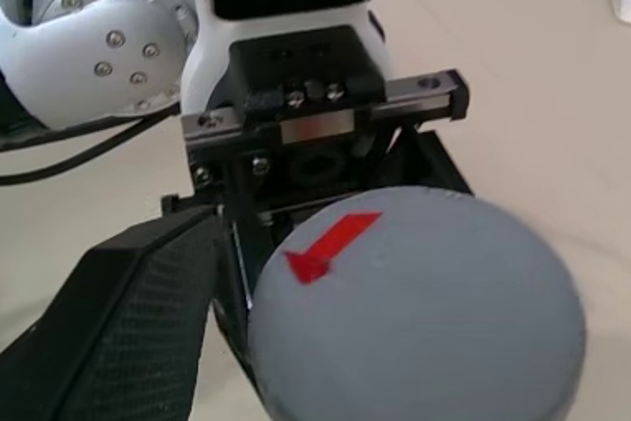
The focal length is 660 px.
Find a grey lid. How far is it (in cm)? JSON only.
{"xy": [418, 368], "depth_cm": 8.2}
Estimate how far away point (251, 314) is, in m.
0.087
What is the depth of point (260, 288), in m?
0.087
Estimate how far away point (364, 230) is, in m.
0.089
